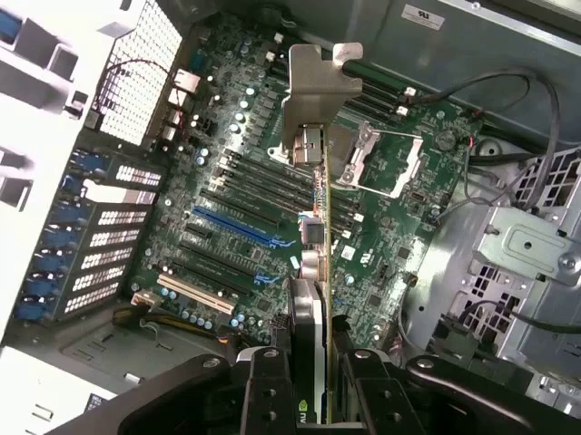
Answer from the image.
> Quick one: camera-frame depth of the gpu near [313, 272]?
15.7 centimetres.
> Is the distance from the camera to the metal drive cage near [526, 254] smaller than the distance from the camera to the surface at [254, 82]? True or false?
True.
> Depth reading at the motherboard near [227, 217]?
38.8 centimetres.
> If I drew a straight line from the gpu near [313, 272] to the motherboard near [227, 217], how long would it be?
24.6 centimetres.
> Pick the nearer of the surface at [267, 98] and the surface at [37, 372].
The surface at [37, 372].
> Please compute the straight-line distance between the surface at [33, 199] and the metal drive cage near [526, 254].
38.1 centimetres.
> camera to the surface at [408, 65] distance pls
34.4 centimetres.
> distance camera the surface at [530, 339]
29.8 centimetres.
